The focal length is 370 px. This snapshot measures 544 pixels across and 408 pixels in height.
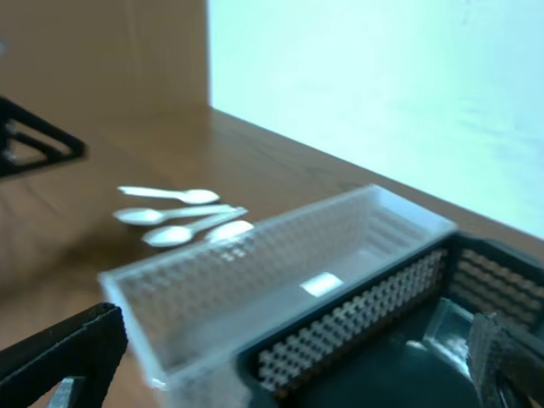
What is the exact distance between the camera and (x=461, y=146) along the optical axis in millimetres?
593

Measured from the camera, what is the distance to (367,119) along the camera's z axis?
2.346ft

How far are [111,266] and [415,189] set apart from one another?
519 mm

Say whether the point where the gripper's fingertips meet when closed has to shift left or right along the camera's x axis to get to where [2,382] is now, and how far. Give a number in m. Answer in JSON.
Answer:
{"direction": "left", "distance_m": 0.050}

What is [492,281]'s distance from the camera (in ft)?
1.200

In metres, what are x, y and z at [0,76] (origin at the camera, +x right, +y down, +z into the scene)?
(-0.556, -0.262, 0.781)

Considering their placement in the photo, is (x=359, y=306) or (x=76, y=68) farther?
(x=76, y=68)

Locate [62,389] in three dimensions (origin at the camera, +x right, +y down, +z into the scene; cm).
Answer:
(-4.3, 3.8, 7.8)

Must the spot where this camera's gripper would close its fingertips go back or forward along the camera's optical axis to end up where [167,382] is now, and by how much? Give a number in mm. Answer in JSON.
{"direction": "forward", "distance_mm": 131}

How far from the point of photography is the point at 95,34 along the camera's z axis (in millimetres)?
851

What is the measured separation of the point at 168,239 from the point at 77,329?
1.420 feet

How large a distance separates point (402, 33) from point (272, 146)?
36.1cm

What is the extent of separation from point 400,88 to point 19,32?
764 millimetres

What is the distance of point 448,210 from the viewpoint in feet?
1.988

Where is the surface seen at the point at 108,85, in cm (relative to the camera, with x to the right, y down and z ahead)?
(-39.7, -28.8, 91.3)

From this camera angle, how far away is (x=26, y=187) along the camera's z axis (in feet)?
2.070

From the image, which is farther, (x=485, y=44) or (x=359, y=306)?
(x=485, y=44)

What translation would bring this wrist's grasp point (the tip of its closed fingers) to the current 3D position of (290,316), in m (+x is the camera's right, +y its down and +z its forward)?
(0.009, 0.050, 0.181)

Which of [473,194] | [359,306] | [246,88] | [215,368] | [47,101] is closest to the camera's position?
[215,368]

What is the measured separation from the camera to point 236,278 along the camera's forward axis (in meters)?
0.387

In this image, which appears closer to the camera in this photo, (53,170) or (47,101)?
(53,170)

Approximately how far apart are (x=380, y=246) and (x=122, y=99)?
0.769 meters

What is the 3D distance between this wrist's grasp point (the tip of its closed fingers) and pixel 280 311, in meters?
0.312

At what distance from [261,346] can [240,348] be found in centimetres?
1.5

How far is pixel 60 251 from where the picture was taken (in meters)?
0.481

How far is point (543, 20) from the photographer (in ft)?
1.490

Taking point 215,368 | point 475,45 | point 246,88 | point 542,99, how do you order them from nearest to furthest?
point 215,368 → point 542,99 → point 475,45 → point 246,88
